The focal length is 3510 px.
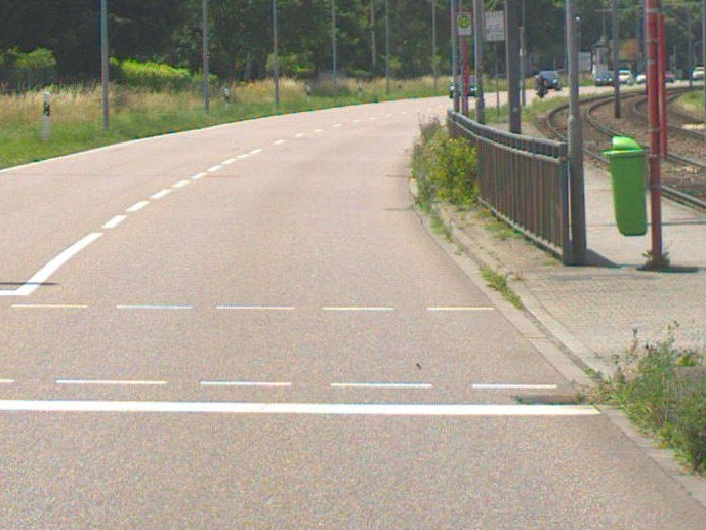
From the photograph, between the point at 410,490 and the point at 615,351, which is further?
the point at 615,351

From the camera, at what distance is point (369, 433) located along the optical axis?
1540 centimetres

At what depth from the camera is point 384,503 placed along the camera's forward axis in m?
12.9

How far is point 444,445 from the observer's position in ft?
49.1

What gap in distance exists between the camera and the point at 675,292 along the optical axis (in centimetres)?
2448

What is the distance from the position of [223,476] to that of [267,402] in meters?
3.05

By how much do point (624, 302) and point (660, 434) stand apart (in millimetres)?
8378

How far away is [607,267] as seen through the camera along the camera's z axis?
26.4 metres

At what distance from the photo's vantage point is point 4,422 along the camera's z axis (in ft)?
51.6

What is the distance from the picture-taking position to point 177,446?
14796 mm

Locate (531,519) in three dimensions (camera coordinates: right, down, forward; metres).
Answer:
(0.63, 0.88, 12.39)

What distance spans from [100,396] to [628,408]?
8.32ft

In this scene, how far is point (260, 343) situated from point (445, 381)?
2.51 meters

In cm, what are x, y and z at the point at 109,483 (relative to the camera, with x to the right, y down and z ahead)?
(-93, 82, 1337)

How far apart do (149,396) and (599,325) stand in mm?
5788

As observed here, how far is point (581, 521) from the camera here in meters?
12.4

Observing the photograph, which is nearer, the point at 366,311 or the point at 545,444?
the point at 545,444

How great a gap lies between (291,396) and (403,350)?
297 centimetres

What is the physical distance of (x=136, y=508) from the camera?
12.6 m

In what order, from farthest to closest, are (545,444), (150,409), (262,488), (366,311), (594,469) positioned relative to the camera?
(366,311) → (150,409) → (545,444) → (594,469) → (262,488)

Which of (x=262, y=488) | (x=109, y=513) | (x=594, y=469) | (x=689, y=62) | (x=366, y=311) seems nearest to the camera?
(x=109, y=513)

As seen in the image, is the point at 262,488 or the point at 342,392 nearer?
the point at 262,488

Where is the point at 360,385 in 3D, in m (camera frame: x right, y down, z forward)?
(0.04, 0.61, 17.86)
